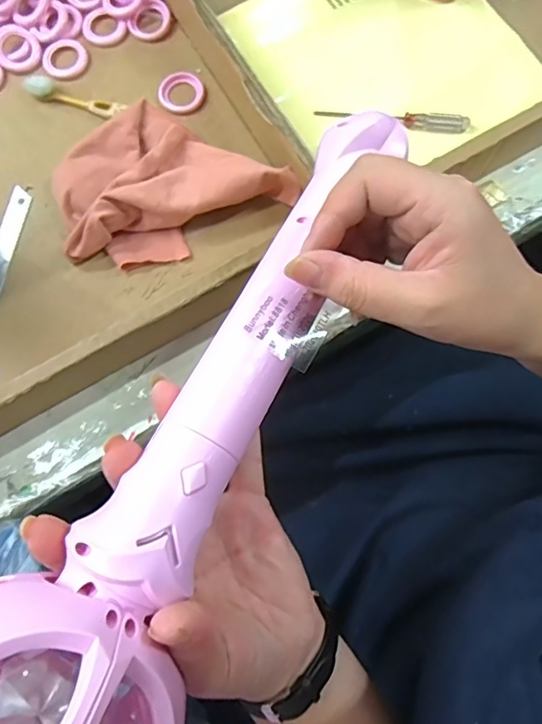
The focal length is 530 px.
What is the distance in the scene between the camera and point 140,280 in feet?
1.33

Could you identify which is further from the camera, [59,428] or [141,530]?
[59,428]

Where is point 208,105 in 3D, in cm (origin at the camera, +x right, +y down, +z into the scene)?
(-5.2, -21.3, 44.1)

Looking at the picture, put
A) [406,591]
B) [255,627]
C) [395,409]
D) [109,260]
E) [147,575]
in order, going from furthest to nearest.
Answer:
[395,409], [109,260], [406,591], [255,627], [147,575]

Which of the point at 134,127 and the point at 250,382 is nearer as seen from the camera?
the point at 250,382

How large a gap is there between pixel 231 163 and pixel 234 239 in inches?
2.17

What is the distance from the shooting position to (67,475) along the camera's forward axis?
1.242ft

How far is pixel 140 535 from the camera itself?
0.19 metres

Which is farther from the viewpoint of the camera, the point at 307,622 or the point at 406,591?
the point at 406,591

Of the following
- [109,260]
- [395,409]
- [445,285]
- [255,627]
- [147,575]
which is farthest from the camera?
[395,409]

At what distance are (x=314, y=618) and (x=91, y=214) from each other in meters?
0.30

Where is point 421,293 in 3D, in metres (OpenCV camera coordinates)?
(0.061, -0.028, 0.214)

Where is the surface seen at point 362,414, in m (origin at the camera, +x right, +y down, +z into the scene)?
(0.084, 0.049, 0.488)

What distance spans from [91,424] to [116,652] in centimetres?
23.9

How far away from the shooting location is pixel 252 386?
22.4cm

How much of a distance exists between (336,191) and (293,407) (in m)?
0.30

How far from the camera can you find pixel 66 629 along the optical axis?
0.17m

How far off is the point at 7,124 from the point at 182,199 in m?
0.19

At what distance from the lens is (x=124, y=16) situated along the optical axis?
1.487 feet

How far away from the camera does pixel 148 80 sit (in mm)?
447

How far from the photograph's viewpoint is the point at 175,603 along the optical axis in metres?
0.19

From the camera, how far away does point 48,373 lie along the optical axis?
1.109 ft

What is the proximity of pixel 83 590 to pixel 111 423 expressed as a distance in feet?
0.68
